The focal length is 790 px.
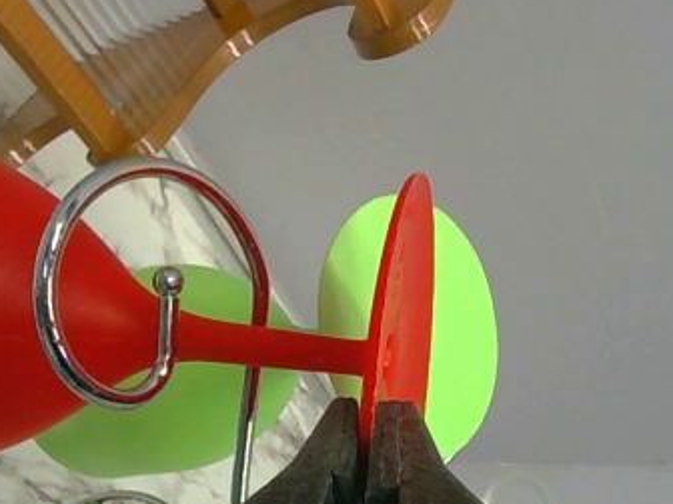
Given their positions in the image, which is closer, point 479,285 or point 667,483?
point 479,285

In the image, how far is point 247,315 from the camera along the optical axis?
28.0 cm

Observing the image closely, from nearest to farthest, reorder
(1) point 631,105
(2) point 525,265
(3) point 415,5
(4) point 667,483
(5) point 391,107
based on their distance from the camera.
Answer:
(3) point 415,5
(1) point 631,105
(5) point 391,107
(2) point 525,265
(4) point 667,483

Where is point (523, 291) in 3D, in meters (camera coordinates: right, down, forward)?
(0.147, 0.031, 0.609)

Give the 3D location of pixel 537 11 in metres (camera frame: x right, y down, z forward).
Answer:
(0.120, -0.143, 0.471)

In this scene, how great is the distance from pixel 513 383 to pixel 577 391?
0.184 ft

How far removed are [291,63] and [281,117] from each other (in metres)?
0.047

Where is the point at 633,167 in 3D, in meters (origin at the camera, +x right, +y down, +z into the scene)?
(0.195, -0.056, 0.506)

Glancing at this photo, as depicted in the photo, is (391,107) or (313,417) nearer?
(391,107)

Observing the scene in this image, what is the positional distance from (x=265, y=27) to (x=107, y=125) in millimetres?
101

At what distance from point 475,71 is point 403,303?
1.261ft

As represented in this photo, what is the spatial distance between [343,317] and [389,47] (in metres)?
0.156

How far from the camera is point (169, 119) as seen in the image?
385 millimetres

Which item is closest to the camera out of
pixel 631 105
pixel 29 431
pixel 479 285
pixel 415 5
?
pixel 29 431

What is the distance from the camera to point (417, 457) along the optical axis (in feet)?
0.352

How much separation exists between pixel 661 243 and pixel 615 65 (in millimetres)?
136

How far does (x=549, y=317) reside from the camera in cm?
61.5

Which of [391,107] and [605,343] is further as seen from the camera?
[605,343]

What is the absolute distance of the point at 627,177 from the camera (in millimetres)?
513

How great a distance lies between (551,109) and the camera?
0.505m

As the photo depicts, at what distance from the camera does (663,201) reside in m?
0.513

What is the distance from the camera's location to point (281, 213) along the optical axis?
0.655 metres

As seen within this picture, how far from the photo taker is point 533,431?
2.327 feet
